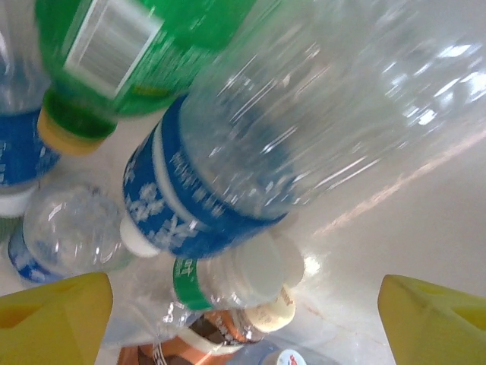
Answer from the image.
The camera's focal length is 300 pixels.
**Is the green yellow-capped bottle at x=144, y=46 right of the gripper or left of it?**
left

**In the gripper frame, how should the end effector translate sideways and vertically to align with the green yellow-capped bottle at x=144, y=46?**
29 millimeters left, then 69 millimeters up

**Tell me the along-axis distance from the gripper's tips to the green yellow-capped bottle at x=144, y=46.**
about 24 millimeters

